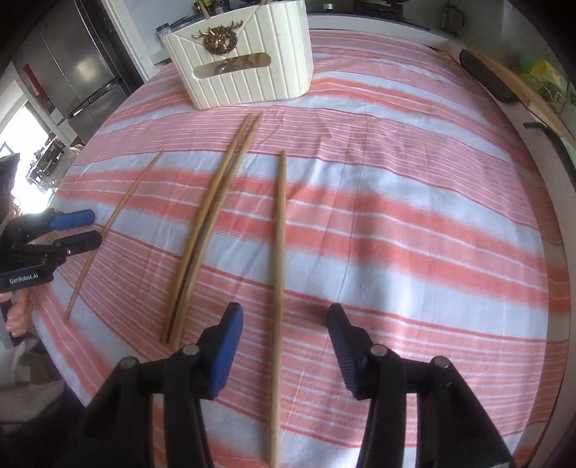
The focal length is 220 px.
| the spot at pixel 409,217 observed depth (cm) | 14 |
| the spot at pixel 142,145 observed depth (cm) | 24 |
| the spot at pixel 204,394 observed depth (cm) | 6 |
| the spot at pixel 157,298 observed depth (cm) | 14 |
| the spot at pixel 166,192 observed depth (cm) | 18 |
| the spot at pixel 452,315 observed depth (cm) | 11 |
